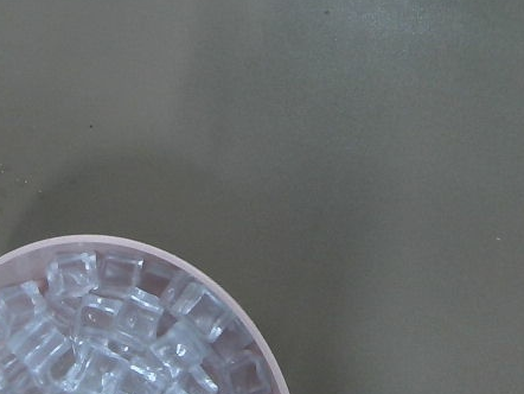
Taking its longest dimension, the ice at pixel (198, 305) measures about 1.1 inches.
